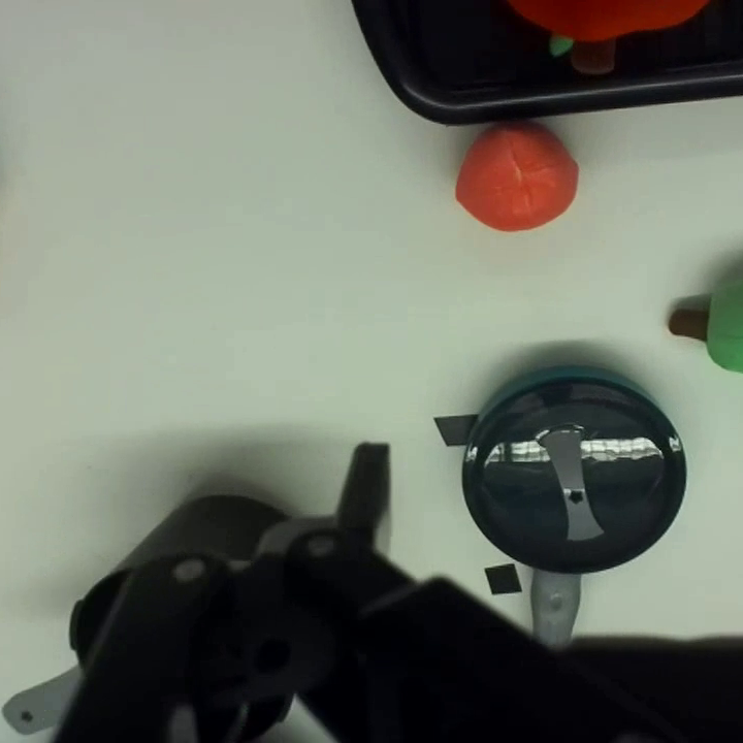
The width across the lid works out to 11 cm.
